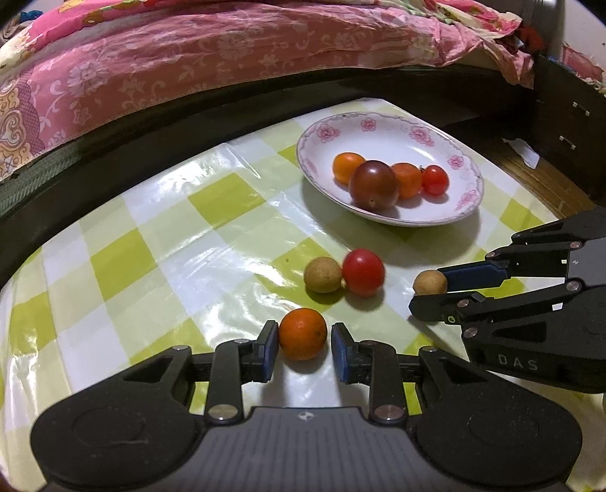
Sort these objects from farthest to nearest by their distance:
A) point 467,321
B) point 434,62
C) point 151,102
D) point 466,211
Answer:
point 434,62
point 151,102
point 466,211
point 467,321

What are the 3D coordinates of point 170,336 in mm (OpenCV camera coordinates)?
(-90, 50, 170)

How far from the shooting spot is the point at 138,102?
0.21 m

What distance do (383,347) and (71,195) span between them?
1.032 feet

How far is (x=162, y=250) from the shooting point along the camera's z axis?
8.36 inches

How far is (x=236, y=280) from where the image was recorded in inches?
7.86

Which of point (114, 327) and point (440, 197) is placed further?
point (440, 197)

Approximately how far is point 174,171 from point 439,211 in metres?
0.27

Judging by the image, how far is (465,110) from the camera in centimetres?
60.3

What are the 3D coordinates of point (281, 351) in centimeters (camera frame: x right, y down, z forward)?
(-1.3, 5.5, 16.8)

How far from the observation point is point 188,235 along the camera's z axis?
0.731 feet

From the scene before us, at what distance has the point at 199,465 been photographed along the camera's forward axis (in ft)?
0.14

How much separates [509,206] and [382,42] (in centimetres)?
30.9

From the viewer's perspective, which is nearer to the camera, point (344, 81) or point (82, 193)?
point (82, 193)

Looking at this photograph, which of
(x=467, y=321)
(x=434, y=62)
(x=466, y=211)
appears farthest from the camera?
(x=434, y=62)

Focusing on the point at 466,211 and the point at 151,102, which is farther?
the point at 151,102

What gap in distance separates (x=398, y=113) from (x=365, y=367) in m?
0.38

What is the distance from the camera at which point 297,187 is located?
10.24 inches

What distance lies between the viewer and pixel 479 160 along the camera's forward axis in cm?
29.5

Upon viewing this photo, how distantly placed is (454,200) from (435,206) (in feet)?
0.08

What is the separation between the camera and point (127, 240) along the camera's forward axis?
0.709ft

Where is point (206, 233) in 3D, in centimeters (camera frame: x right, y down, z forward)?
(-8.1, -2.4, 22.5)

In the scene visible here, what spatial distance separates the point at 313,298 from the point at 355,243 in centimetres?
6.0
